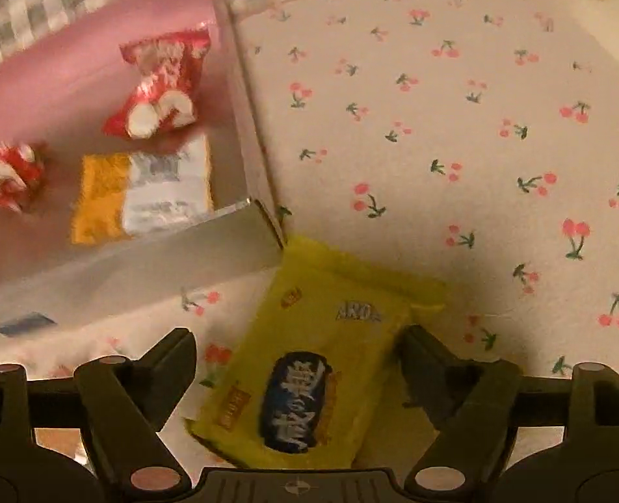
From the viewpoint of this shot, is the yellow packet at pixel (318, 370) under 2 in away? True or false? false
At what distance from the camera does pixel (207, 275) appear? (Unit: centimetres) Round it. 20 cm
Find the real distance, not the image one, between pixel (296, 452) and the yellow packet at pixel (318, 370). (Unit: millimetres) 23 mm
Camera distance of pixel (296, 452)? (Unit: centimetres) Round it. 12 cm
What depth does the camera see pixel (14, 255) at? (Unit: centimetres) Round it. 24 cm
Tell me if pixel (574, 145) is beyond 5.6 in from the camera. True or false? true
